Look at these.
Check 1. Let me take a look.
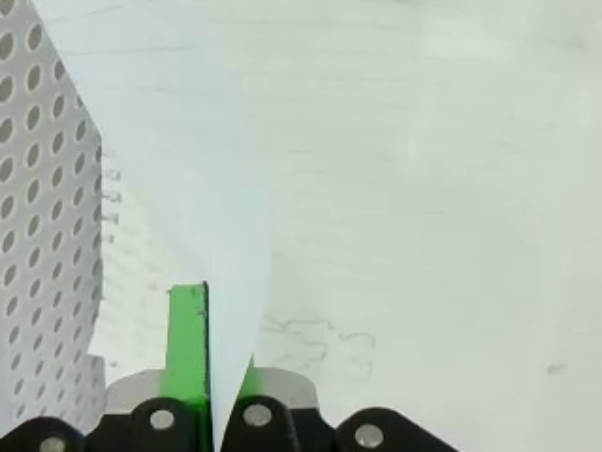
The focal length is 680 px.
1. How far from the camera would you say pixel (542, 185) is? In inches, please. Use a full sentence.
The depth at pixel (542, 185) is 7.0 inches.
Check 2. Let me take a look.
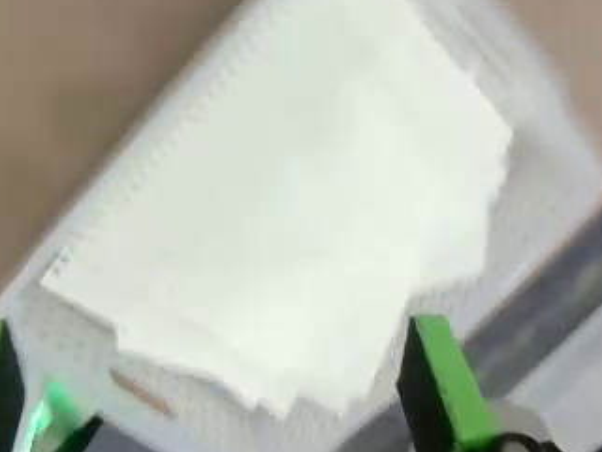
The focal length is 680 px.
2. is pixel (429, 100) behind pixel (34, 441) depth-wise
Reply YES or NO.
NO.
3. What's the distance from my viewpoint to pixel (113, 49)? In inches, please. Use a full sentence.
The depth at pixel (113, 49) is 13.9 inches.
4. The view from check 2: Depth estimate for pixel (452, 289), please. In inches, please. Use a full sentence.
The distance between the lens and pixel (452, 289) is 15.9 inches.
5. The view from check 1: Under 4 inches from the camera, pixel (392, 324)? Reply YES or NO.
NO.
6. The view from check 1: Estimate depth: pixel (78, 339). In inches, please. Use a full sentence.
From where the picture was taken, pixel (78, 339) is about 9.8 inches away.
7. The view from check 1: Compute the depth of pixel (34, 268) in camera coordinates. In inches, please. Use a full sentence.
The range from the camera to pixel (34, 268) is 8.1 inches.
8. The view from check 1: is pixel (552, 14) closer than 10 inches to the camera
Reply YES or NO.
YES.
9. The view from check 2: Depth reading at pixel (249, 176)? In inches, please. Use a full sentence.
From the lens, pixel (249, 176) is about 14.7 inches away.
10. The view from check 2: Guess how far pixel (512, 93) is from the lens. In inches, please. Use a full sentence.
The estimated depth of pixel (512, 93) from the camera is 14.6 inches.
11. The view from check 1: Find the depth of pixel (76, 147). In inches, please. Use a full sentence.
Relative to the camera, pixel (76, 147) sits at a depth of 8.2 inches.
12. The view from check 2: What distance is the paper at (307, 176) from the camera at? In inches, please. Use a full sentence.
The depth at the paper at (307, 176) is 14.9 inches.
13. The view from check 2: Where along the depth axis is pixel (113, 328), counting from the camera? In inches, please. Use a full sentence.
Pixel (113, 328) sits 16.0 inches from the camera.
